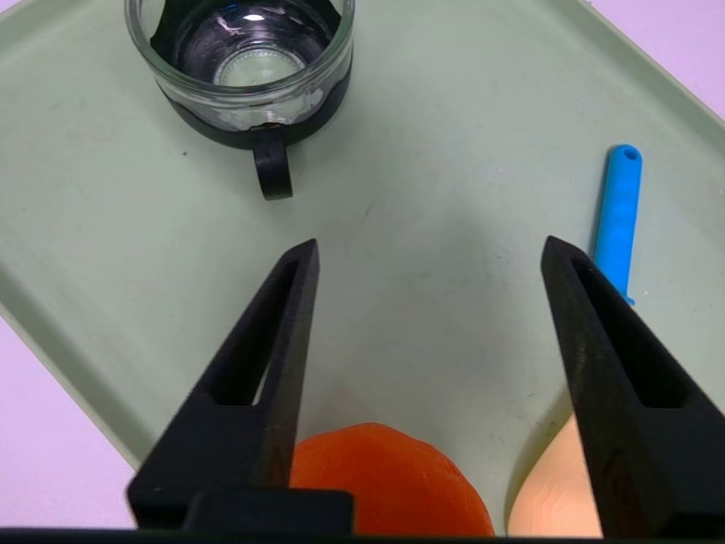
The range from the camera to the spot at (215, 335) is 7.4 in.
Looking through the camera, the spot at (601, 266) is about 7.6 in away.
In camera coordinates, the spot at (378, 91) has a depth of 8.6 in.
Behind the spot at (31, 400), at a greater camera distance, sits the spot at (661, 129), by 1.5 in.
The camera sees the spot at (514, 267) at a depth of 7.9 in.
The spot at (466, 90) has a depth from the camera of 8.7 in.
